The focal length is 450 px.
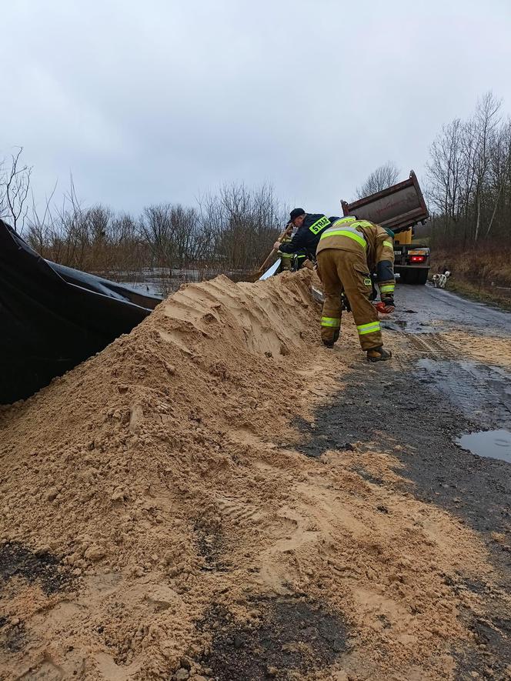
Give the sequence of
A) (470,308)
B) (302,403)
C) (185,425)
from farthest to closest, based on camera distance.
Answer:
(470,308), (302,403), (185,425)

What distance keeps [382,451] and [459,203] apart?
3856cm

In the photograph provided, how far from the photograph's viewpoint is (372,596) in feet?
5.86

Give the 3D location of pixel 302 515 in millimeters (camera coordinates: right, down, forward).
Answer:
(234, 865, 2217)

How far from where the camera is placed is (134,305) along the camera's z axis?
13.9ft

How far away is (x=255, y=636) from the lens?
1592 mm

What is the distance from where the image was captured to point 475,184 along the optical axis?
111 ft

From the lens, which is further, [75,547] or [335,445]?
[335,445]

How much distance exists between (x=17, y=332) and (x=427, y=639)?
10.5ft

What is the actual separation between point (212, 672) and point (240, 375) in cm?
262

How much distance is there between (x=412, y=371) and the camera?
5223 millimetres

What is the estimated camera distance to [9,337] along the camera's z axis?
335cm

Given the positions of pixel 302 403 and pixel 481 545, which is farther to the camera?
pixel 302 403

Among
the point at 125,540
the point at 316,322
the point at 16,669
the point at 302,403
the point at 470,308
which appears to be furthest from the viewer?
the point at 470,308

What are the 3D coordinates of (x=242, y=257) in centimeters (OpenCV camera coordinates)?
(-58, -355, 1914)

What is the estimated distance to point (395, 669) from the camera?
4.87 ft

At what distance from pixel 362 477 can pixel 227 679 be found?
1.48 meters

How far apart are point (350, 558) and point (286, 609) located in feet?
1.29

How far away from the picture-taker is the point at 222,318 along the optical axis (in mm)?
4473

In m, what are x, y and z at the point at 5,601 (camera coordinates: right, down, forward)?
(-0.99, 1.03, 1.77)

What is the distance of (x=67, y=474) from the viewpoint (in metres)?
2.41

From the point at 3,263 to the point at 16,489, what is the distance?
5.47 ft

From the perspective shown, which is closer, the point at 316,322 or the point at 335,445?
the point at 335,445
